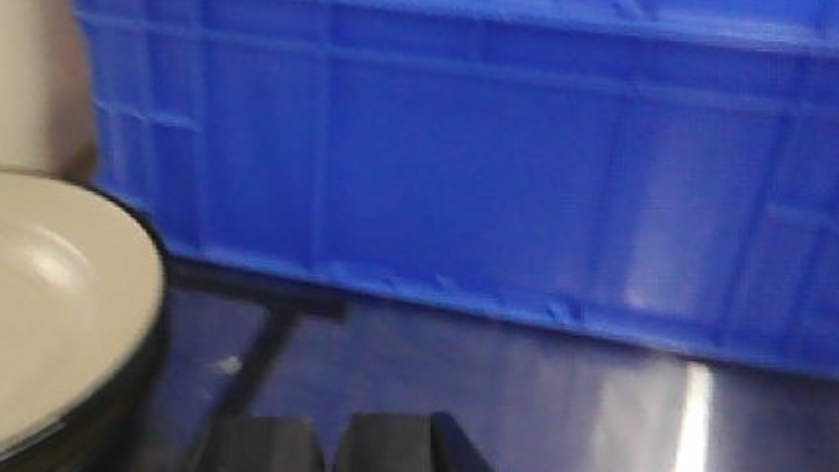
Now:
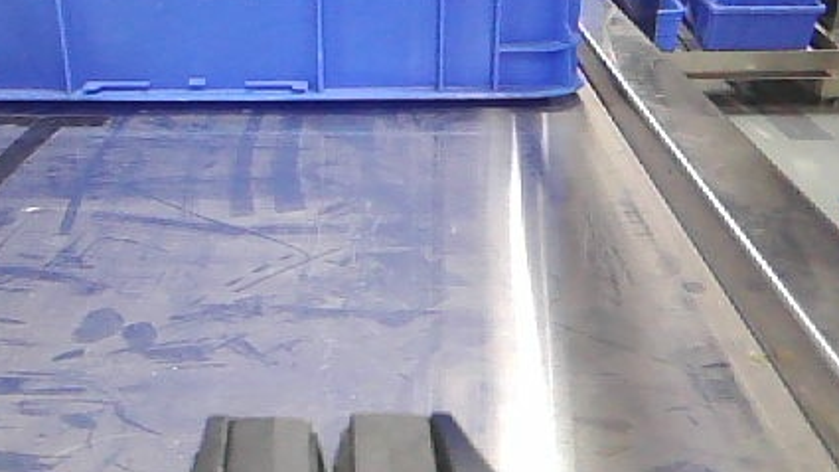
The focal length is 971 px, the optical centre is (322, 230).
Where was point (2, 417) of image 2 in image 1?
out of view
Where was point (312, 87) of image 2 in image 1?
[574, 316]
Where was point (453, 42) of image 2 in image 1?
[748, 302]
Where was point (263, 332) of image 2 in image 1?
out of view
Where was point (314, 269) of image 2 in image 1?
out of view
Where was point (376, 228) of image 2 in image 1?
out of view
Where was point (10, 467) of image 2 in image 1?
out of view
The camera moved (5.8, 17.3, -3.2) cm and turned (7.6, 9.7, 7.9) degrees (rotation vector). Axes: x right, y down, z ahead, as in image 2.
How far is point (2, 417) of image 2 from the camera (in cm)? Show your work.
In image 1: out of view, so can't triangulate
Estimated depth ≈ 26.7 cm
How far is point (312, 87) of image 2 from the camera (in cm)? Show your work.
In image 1: (574, 316)
Lens distortion: small
With the camera's turn undone = (574, 316) rotated by (-7.6, -9.7, -7.9) degrees = (426, 419)
Shift in y = 419 - 87 = 332 px
Pixels from centre = 419 - 230 = 189 px
Depth = (focal length * move down - pixels from centre * move ahead) / shift = (971 * 17.3 - 189 * (-3.2)) / 332 = (16798.3 - (-604.8)) / 332 = 17403.1 / 332 = 52.4 cm
